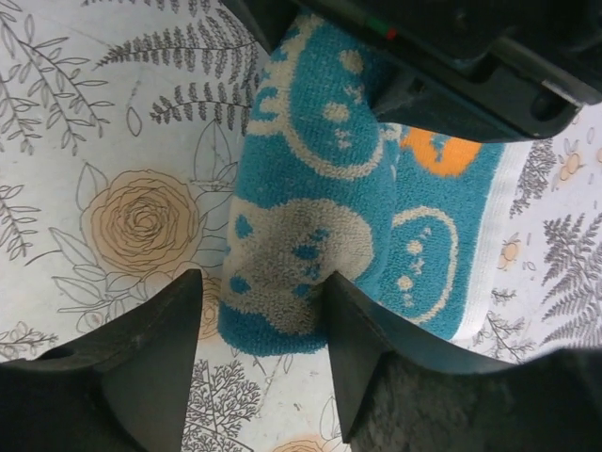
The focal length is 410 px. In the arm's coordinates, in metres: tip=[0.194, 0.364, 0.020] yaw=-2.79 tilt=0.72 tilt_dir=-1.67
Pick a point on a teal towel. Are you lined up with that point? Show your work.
Teal towel: at (343, 207)
Where the gripper would land if it went straight down: (261, 278)
Offset right in the picture ~ 0.018 m
Offset up in the picture ~ 0.029 m
Picture right, in the arm's axes = (cos(yaw), sin(yaw)) = (cos(-2.79), sin(-2.79)) = (-0.939, -0.344)
Picture up, in the arm's axes = (-sin(yaw), cos(yaw)) = (0.344, -0.939)
Move = offset right * picture right + offset up * picture up = 0.018 * (-0.939, -0.344) + 0.029 * (0.344, -0.939) = (-0.007, -0.033) m
Goal = tip + move = (0.194, 0.364) + (-0.007, -0.033) = (0.187, 0.331) m
Distance to move = sqrt((-0.007)**2 + (-0.033)**2) = 0.034 m
Lined up (within 0.02 m)? 0.034 >= 0.02, so no
